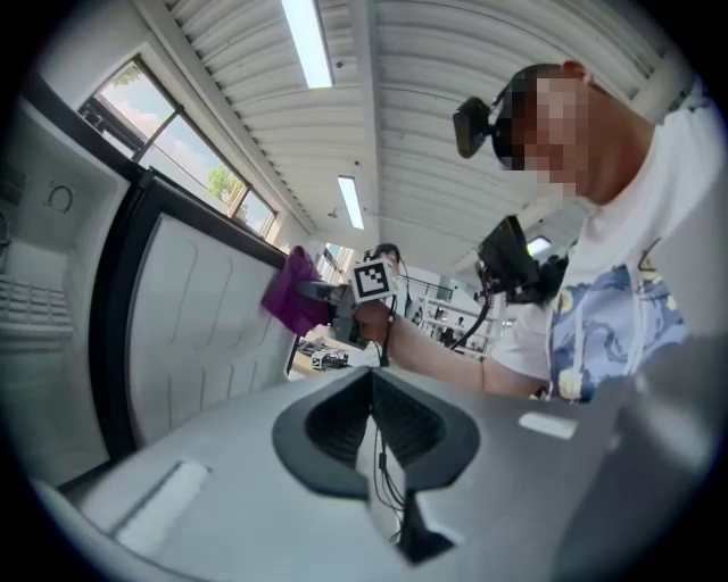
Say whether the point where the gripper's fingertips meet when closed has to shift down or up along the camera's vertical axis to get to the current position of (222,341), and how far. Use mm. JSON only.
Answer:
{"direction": "down", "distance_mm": 34}

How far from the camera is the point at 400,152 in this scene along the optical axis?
4.938 ft

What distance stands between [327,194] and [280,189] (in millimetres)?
872

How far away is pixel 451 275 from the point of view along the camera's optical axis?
147.20 inches

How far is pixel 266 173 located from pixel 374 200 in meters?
1.786

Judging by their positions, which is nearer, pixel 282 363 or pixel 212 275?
pixel 212 275

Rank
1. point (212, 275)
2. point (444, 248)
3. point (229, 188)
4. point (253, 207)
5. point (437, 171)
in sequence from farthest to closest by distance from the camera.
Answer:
point (444, 248)
point (253, 207)
point (229, 188)
point (437, 171)
point (212, 275)

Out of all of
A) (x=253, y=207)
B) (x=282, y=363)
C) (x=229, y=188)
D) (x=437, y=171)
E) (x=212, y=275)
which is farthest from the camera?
(x=253, y=207)

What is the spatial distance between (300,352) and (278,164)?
2.689 metres

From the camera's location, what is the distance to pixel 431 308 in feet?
11.951

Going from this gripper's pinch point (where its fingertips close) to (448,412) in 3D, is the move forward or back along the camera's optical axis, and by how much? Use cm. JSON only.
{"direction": "back", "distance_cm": 5.3}

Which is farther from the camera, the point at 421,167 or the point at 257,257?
the point at 421,167

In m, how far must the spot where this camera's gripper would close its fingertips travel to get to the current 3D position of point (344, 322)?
0.192

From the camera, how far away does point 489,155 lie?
114.0cm

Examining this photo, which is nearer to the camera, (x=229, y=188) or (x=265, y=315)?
(x=265, y=315)

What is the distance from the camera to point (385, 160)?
1.672 m

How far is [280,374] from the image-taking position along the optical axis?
13.51 inches

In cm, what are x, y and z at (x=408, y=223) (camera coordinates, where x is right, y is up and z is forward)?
(71.6, 100.9, 272.0)

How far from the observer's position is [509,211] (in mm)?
1671

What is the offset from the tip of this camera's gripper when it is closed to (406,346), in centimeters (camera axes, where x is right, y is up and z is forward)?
(6.1, -5.2, 16.4)

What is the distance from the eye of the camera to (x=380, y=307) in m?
0.299

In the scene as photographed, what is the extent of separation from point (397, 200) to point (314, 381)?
2.585m

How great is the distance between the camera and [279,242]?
317.0 cm

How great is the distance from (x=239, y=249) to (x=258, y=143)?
2769 mm

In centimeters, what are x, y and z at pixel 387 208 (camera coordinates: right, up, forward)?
(33.5, 118.4, 255.1)

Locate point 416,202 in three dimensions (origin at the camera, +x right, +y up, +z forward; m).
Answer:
(0.711, 1.131, 2.209)

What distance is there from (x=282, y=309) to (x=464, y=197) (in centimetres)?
229.8
